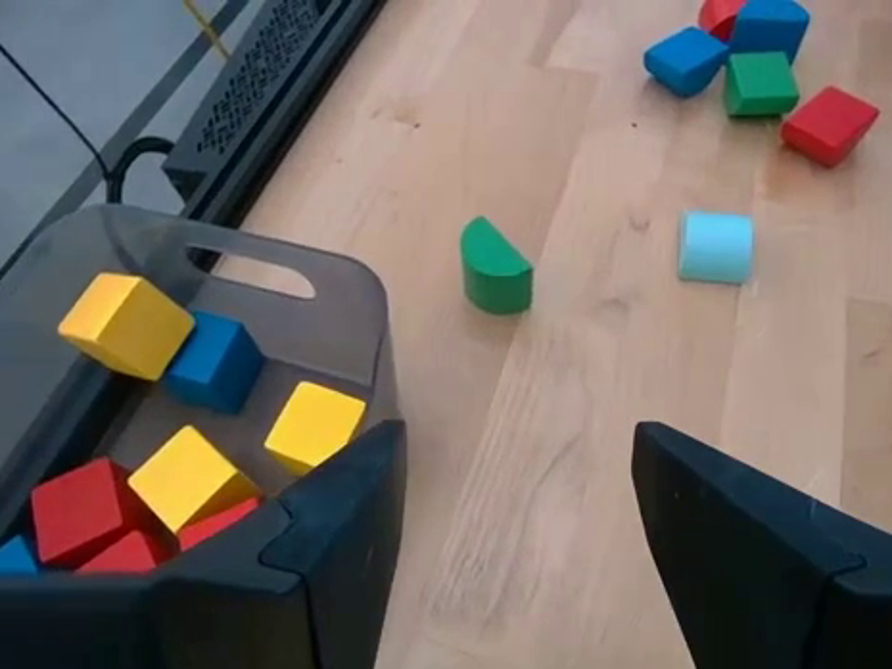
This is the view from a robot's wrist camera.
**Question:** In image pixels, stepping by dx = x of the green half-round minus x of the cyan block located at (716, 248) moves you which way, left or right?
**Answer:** left

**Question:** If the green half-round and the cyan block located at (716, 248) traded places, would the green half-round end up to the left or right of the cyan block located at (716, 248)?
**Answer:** right

